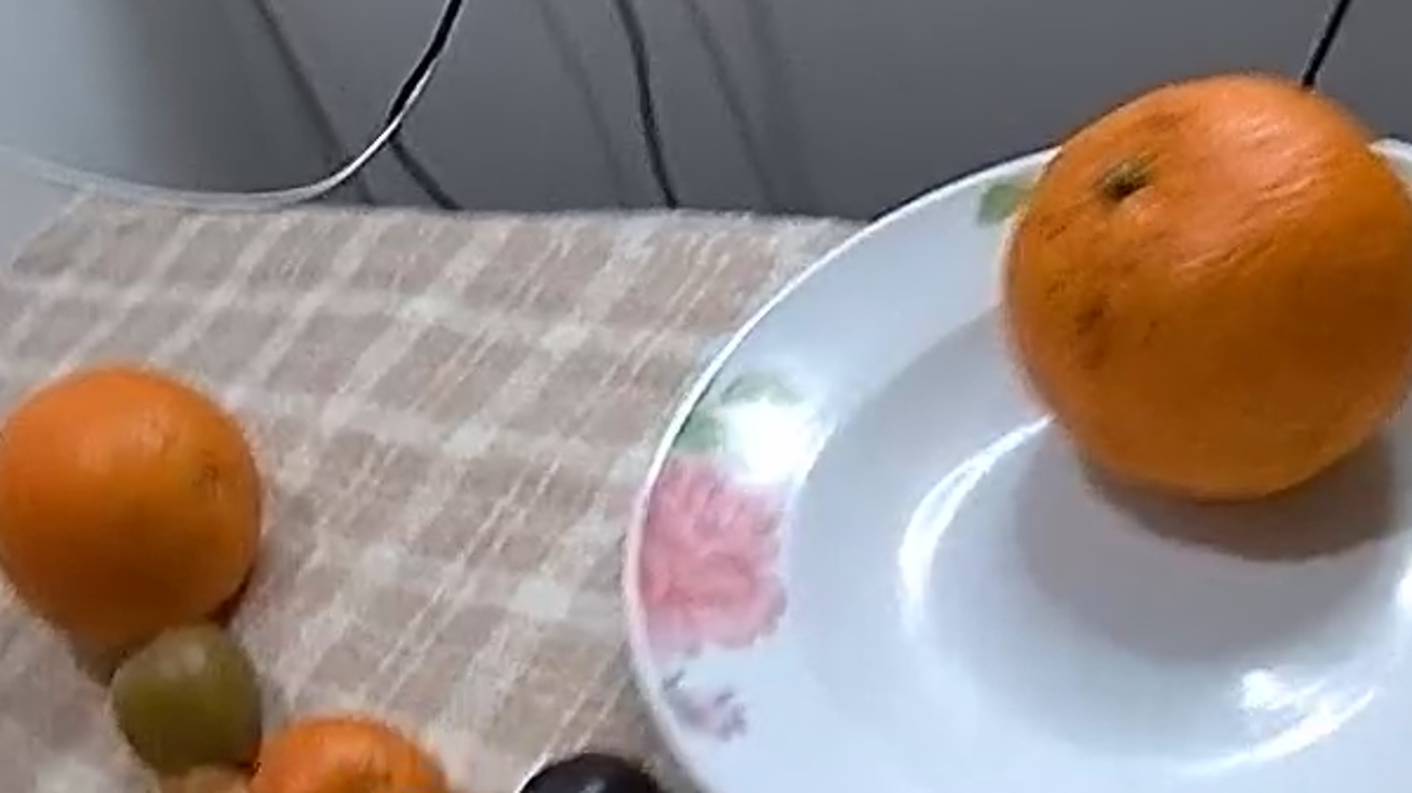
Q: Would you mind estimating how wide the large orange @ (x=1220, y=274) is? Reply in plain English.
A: To fit around the large orange @ (x=1220, y=274), the fingers should spread 6.7 cm.
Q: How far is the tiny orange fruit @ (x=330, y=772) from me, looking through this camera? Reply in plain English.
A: The tiny orange fruit @ (x=330, y=772) appears at a camera distance of 22.2 cm.
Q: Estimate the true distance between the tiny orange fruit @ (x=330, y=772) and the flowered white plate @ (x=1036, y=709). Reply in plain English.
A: The distance from the tiny orange fruit @ (x=330, y=772) to the flowered white plate @ (x=1036, y=709) is 11.6 cm.
